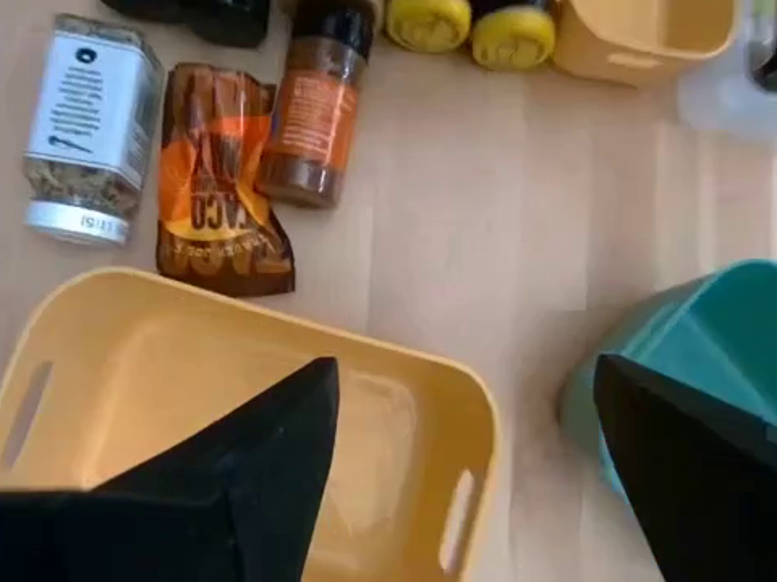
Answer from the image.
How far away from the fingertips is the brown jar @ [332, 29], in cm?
Approximately 23.9 centimeters.

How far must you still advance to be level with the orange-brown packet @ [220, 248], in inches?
Approx. 7.0 inches.

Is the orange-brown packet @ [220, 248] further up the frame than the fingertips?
Yes.

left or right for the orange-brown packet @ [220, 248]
Left, that's it.

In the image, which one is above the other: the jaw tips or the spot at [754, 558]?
The jaw tips appear above the spot at [754, 558] in the image.

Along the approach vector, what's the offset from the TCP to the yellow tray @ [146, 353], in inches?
6.3 inches from the fingertips.

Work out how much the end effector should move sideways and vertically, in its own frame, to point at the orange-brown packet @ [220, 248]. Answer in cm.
Shift 11.7 centimeters left and 2.2 centimeters down.

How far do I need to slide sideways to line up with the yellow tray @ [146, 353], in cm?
About 15.9 centimeters left.

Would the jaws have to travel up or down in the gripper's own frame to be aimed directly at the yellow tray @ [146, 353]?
Shift down.

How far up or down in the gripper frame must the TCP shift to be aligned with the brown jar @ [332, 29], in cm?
You'd move 8.9 centimeters up.

